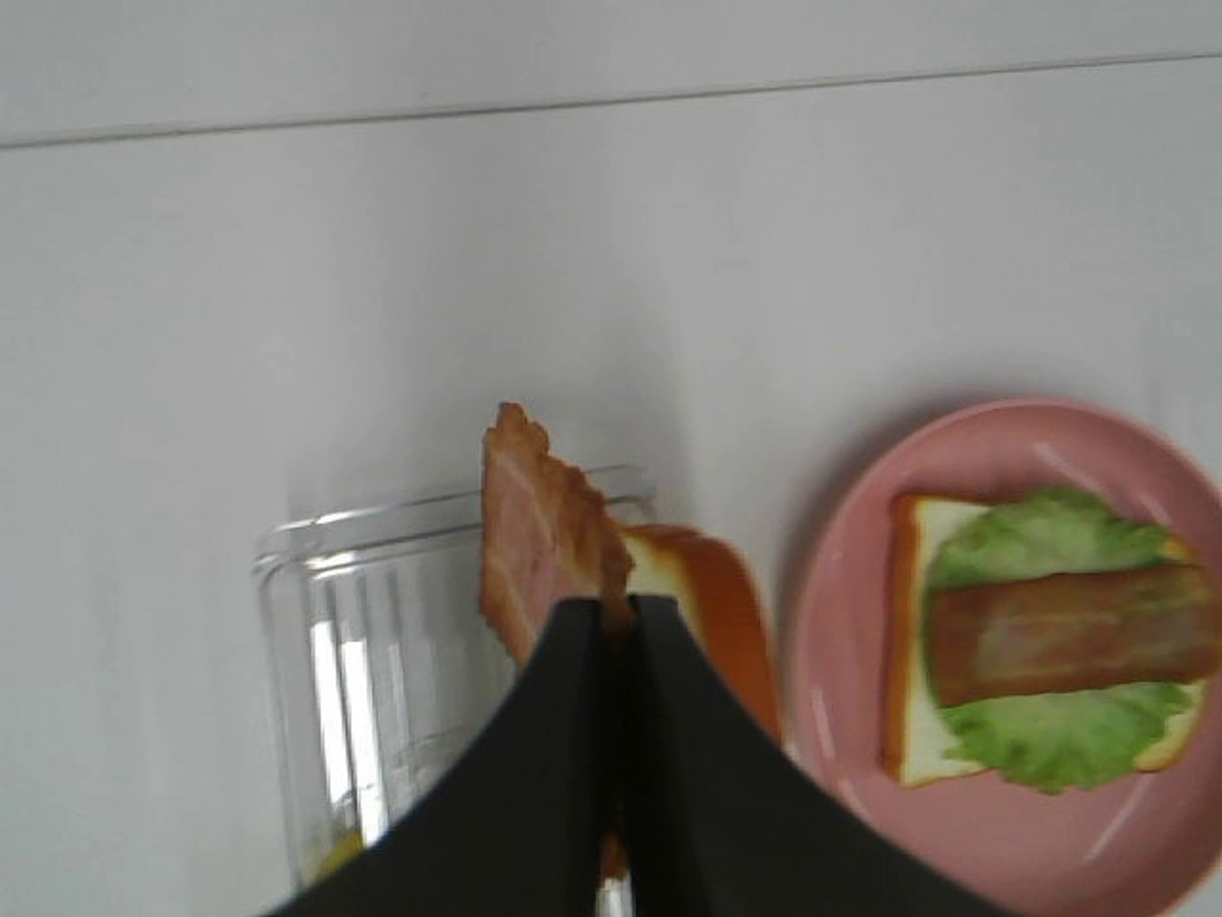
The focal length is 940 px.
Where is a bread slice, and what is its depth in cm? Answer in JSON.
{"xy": [919, 740], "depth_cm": 36.2}
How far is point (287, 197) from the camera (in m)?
0.362
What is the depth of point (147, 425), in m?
0.347
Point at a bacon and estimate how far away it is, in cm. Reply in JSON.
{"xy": [1066, 631], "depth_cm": 36.6}
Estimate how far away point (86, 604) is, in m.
0.337
